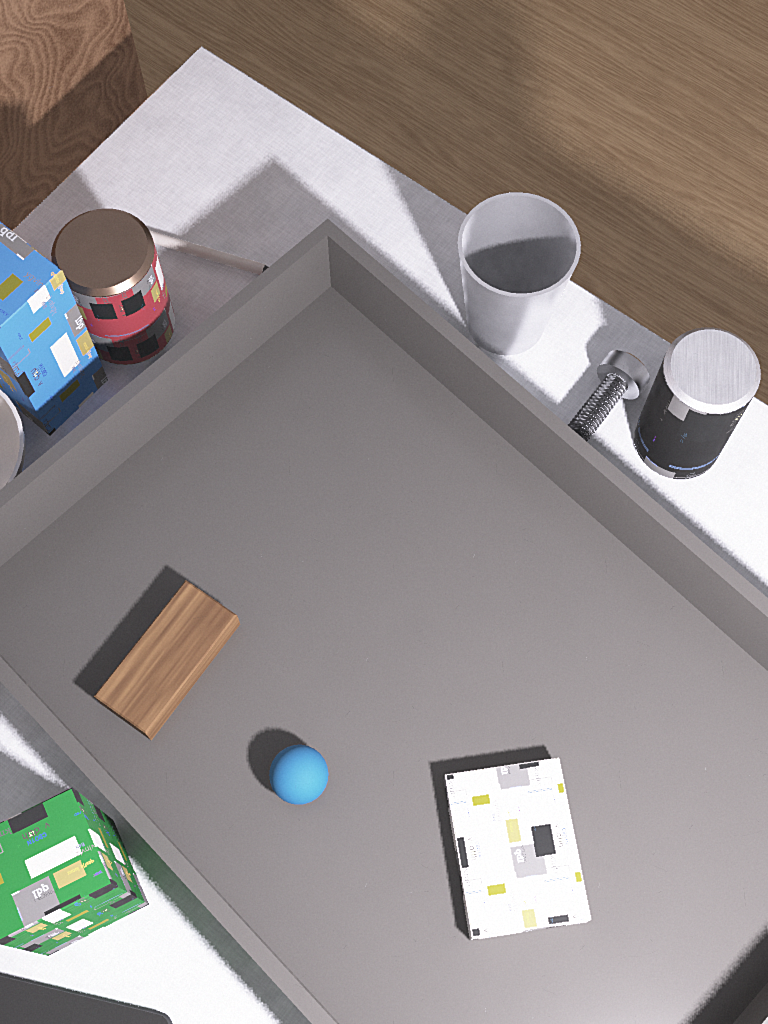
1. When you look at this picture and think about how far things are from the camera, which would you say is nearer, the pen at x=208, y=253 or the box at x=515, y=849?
The box
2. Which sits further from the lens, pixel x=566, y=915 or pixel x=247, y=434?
Pixel x=247, y=434
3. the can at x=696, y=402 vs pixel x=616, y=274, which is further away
Pixel x=616, y=274
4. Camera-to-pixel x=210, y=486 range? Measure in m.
0.986 meters
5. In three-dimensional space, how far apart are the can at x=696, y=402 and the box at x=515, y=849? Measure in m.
0.321 meters
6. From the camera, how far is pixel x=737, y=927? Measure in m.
0.869 meters
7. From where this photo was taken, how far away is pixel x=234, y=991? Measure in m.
0.857 meters
